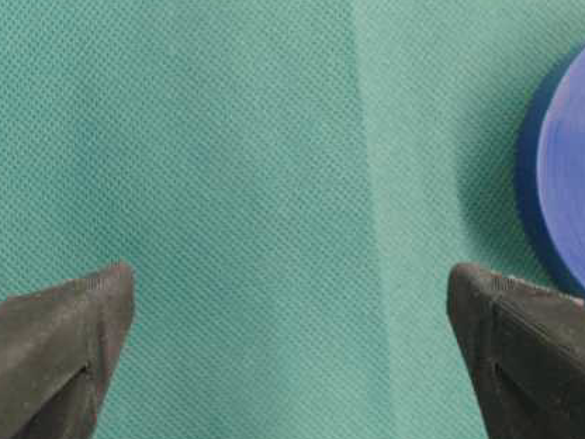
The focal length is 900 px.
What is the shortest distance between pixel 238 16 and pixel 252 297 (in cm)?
6.6

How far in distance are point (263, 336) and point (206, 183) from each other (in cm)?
3.8

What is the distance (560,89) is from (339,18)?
0.053m

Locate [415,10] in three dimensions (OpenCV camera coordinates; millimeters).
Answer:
(29, -49, 212)

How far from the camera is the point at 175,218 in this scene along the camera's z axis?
208 mm

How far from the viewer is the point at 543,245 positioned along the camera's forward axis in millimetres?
203

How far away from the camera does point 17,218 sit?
0.206m

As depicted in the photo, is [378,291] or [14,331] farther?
[378,291]

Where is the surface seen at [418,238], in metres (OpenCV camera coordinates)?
(0.029, 0.004, 0.211)

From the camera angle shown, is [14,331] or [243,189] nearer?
[14,331]

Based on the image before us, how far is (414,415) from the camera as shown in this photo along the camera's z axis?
0.210 metres

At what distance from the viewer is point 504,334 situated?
0.406 ft

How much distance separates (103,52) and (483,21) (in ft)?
0.292

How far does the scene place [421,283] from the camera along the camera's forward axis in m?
0.211

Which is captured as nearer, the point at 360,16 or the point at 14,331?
the point at 14,331

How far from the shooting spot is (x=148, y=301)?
8.14 inches

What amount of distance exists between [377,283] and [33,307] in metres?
0.101

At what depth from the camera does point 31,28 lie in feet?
0.679

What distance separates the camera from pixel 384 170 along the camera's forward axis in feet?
0.691

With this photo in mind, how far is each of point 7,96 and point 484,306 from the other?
0.126 meters

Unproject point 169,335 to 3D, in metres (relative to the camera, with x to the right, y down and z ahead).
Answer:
(-0.029, 0.027, 0.207)
